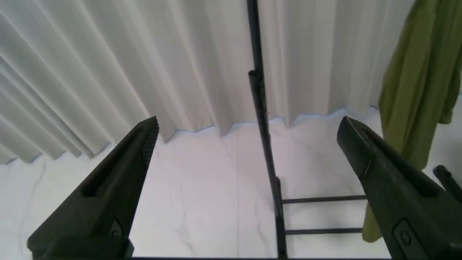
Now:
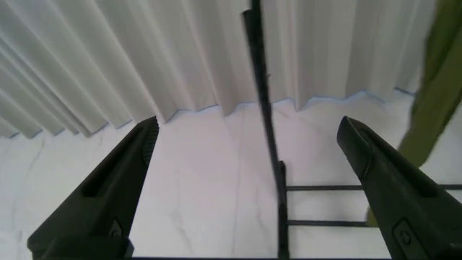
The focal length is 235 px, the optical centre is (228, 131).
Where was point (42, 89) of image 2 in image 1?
[46, 116]
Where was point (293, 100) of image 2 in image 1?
[283, 118]
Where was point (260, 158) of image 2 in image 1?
[257, 174]
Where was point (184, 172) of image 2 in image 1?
[187, 190]
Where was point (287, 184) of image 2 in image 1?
[282, 198]
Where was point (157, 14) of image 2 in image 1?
[159, 48]
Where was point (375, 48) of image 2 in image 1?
[353, 73]
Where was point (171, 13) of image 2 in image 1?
[172, 47]
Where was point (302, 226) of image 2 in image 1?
[299, 235]
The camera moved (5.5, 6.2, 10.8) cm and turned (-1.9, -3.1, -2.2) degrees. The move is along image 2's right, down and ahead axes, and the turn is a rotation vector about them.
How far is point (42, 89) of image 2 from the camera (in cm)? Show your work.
Same point in image 1: (46, 116)
Lens distortion: small
Corrected for the turn = (46, 116) rotated by (1.9, 3.1, 2.2) degrees = (66, 102)
Shift in x = 66 - 42 = 24 px
Pixels from centre = 66 - 228 = -162 px
Depth = (focal length * move right - pixels from centre * move ahead) / shift = (235 * 5.5 - (-162) * 10.8) / 24 = (1292.5 - (-1749.6)) / 24 = 3042.1 / 24 = 126.8 cm
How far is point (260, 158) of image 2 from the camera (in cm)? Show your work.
Same point in image 1: (257, 174)
Lens distortion: small
Corrected for the turn = (257, 174) rotated by (1.9, 3.1, 2.2) degrees = (268, 168)
Shift in y = 168 - 158 = 10 px
Pixels from centre = 168 - 131 = 37 px
Depth = (focal length * move down - pixels from centre * move ahead) / shift = (235 * 6.2 - 37 * 10.8) / 10 = (1457 - 399.6) / 10 = 1057.4 / 10 = 105.7 cm
